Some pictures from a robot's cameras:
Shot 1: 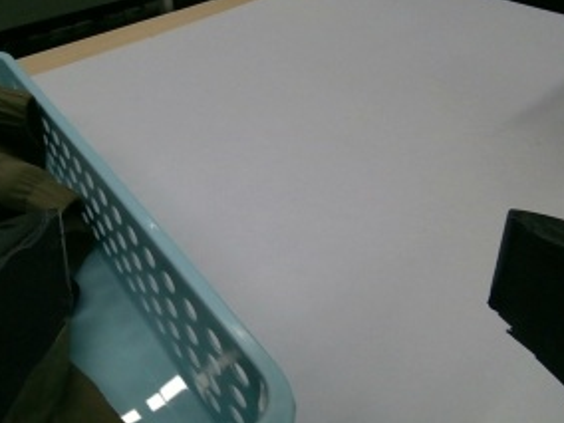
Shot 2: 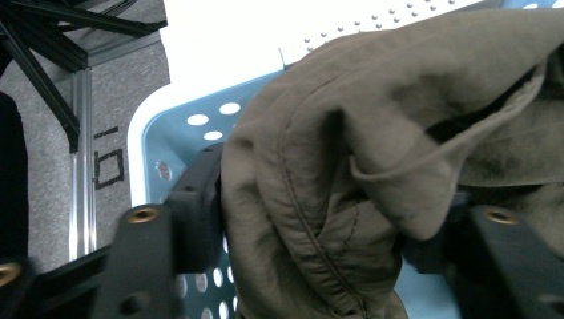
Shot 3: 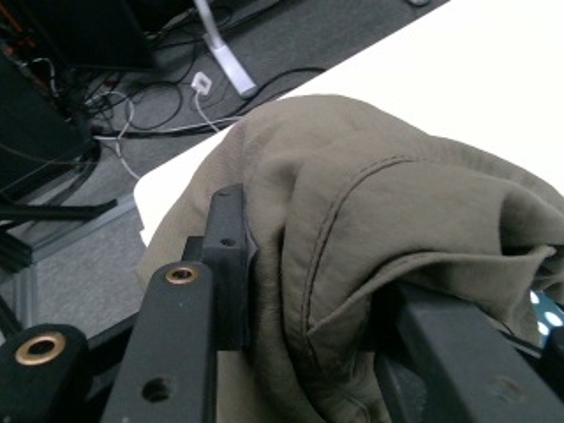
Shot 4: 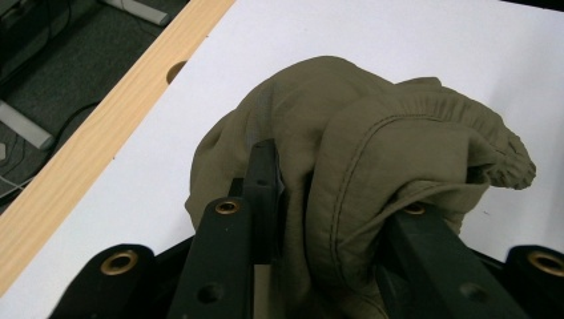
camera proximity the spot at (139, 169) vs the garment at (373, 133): garment at (373, 133)
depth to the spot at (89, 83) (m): 1.270
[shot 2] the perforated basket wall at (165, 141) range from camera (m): 0.120
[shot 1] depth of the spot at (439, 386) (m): 0.205
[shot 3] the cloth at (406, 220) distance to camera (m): 0.075
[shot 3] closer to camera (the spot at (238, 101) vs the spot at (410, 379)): spot at (410, 379)
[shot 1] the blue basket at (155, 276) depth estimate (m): 0.168
